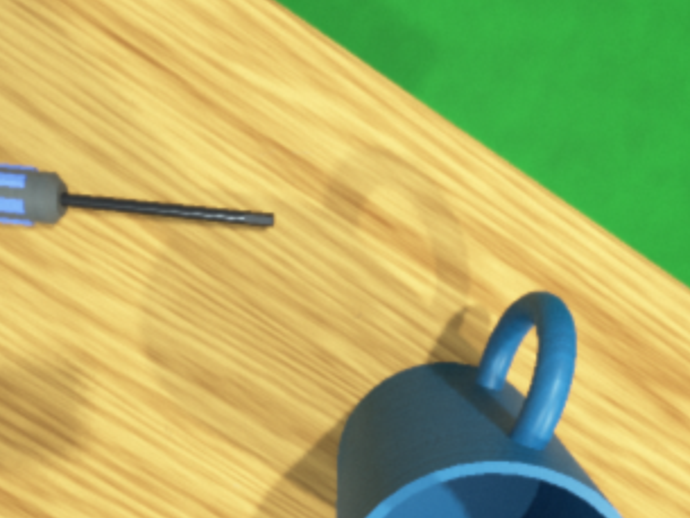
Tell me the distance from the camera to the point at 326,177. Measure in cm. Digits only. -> 25.4
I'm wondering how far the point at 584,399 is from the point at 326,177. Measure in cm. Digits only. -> 12.4
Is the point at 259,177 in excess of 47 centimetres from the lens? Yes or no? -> no
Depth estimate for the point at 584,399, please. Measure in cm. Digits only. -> 26.3
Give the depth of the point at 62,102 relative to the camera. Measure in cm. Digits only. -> 25.1
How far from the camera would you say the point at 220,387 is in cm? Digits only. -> 26.2
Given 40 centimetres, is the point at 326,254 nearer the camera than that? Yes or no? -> yes
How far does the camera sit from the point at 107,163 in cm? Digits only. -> 25.3
